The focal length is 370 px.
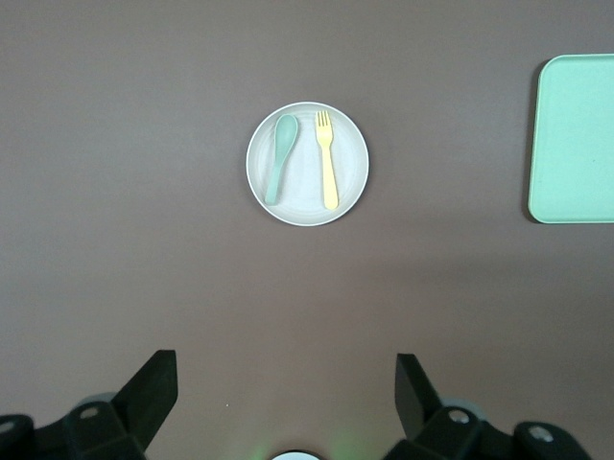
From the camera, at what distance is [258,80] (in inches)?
23.83

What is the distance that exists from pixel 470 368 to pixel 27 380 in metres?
0.829

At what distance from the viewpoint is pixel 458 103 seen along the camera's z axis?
0.602 metres

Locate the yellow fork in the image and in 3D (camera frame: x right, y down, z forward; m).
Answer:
(326,164), at (0.027, -0.115, 0.613)

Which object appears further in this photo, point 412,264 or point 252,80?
point 412,264

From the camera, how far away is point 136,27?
596 mm

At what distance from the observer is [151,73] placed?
60.6 cm

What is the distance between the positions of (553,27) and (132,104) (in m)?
0.687

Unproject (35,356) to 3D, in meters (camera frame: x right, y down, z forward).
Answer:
(-0.514, 0.231, 0.691)

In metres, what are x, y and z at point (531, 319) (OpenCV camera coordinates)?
(0.394, 0.152, 0.654)

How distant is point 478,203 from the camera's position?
0.626 meters

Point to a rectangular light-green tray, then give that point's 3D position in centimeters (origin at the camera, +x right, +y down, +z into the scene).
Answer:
[576, 135], at (43.0, -15.9, 59.5)

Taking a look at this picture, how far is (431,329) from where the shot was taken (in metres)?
0.662

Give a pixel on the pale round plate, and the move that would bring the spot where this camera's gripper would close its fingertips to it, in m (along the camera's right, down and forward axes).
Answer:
(302, 182), offset (-0.002, -0.149, 0.463)

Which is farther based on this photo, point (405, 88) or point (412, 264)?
point (412, 264)

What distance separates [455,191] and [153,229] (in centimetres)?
52.1

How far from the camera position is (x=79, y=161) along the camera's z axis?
0.632m

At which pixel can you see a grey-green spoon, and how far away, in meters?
(277,158), 0.612 meters

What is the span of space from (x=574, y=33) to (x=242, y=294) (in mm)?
688

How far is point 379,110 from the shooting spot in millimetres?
608
